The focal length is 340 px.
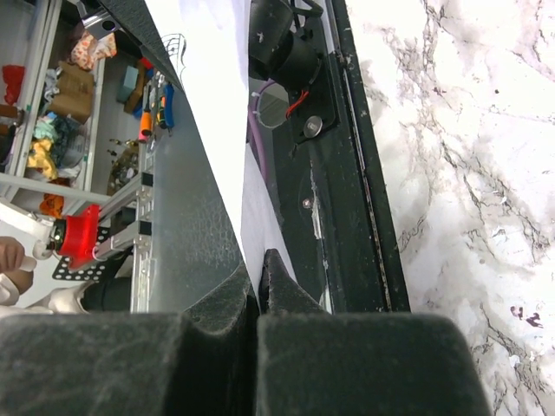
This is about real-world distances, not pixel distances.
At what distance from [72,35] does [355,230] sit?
274.9cm

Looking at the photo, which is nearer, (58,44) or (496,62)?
(496,62)

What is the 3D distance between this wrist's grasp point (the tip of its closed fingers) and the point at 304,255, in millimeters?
274

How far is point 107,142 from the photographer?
2.368 metres

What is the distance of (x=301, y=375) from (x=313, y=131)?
1.412 feet

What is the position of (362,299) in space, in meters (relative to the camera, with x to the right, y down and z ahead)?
(0.087, 0.093, 0.356)

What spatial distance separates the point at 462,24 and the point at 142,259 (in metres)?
0.697

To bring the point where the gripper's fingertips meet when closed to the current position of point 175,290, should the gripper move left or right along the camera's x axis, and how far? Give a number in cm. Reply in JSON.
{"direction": "left", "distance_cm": 18.6}

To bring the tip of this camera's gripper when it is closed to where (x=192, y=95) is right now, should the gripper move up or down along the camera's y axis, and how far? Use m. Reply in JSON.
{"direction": "up", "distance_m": 0.051}

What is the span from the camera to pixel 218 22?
3.87 inches

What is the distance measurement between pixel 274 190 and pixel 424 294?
0.797ft

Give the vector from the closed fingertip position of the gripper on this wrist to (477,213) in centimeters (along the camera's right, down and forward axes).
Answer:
(17.7, -1.7, 14.3)

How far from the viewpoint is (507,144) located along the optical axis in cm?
28.6

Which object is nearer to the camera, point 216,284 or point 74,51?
point 216,284

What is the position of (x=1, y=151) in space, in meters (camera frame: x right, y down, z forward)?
(-1.490, -0.317, 1.794)

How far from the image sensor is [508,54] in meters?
0.299

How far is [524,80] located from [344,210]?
0.204 m

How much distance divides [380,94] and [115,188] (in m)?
2.198

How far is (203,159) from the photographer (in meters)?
0.638

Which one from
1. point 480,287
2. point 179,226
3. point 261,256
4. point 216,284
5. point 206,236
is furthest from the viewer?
point 179,226

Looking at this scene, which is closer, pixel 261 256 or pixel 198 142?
pixel 261 256

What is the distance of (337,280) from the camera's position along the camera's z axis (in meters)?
0.381

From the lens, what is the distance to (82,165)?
6.167 feet

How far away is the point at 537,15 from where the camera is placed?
28.9cm

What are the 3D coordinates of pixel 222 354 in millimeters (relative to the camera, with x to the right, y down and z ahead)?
(-8, 20, 47)

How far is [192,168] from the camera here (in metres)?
0.661

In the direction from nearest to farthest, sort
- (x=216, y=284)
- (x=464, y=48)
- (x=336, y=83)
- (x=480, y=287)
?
(x=480, y=287) < (x=464, y=48) < (x=336, y=83) < (x=216, y=284)
